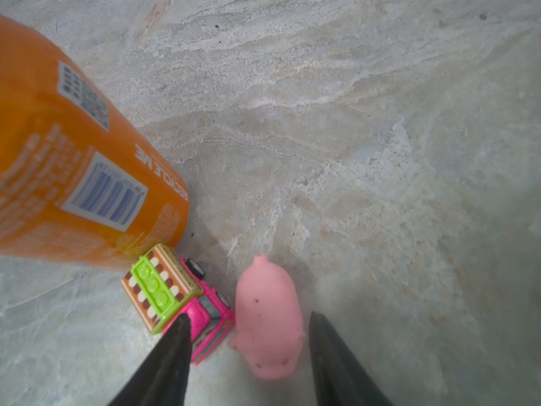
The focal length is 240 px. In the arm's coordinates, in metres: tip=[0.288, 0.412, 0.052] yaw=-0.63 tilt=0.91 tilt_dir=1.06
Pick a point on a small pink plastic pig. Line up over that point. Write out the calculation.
Small pink plastic pig: at (260, 297)
Where the gripper would land: (250, 325)
Error right in the picture ≈ 0.005 m
Error up in the picture ≈ 0.010 m
Picture right, in the arm's axes = (cos(yaw), sin(yaw)) = (cos(-0.63), sin(-0.63)) = (0.808, -0.589)
Picture up, in the arm's axes = (-sin(yaw), cos(yaw)) = (0.589, 0.808)
Move = error right * picture right + error up * picture up = 0.005 * (0.808, -0.589) + 0.010 * (0.589, 0.808) = (0.010, 0.005) m
Goal = tip + move = (0.288, 0.412) + (0.010, 0.005) = (0.298, 0.417) m
Length of the move = sqrt(0.010^2 + 0.005^2) = 0.011 m
Lined up already (within 0.02 m)? 0.011 < 0.02, so yes
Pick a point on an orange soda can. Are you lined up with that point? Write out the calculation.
Orange soda can: at (44, 180)
Where the gripper would land: (250, 325)
Error right in the picture ≈ -0.047 m
Error up in the picture ≈ 0.036 m
Picture right, in the arm's axes = (cos(yaw), sin(yaw)) = (cos(-0.63), sin(-0.63)) = (0.808, -0.589)
Picture up, in the arm's axes = (-sin(yaw), cos(yaw)) = (0.589, 0.808)
Move = error right * picture right + error up * picture up = -0.047 * (0.808, -0.589) + 0.036 * (0.589, 0.808) = (-0.017, 0.057) m
Goal = tip + move = (0.288, 0.412) + (-0.017, 0.057) = (0.271, 0.469) m
Length of the move = sqrt((-0.017)^2 + 0.057^2) = 0.059 m
Lined up (within 0.02 m)? 0.059 >= 0.02, so no
